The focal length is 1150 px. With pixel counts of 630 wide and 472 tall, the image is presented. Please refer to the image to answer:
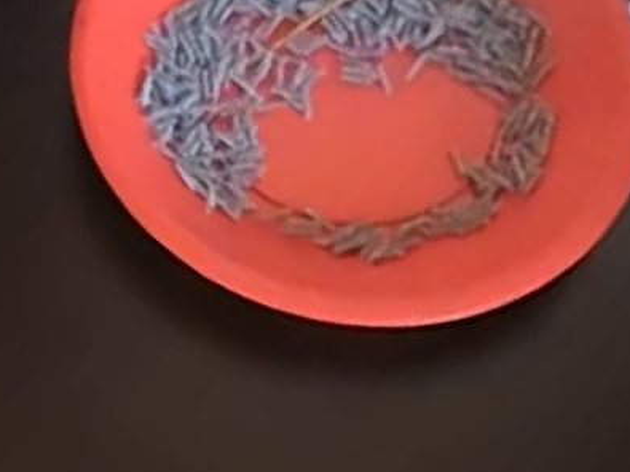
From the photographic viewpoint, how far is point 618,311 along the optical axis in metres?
0.426

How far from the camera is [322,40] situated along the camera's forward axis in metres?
0.428

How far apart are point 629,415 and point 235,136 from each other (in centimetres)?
17.0

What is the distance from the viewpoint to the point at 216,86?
41.4cm

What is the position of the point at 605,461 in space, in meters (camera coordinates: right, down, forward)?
(0.100, 0.078, 0.414)

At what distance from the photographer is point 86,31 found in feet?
1.297

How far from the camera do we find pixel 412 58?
1.409 ft

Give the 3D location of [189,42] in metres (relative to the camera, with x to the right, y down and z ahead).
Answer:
(-0.046, -0.071, 0.418)

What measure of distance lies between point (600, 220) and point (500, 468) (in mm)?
94

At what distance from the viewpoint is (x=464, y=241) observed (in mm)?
396

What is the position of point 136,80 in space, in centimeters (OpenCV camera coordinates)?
(-6.3, -5.5, 40.1)

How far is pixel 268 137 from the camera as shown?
0.408 metres

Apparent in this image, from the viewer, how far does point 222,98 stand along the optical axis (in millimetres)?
412

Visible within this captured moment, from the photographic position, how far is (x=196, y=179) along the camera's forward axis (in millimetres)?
393
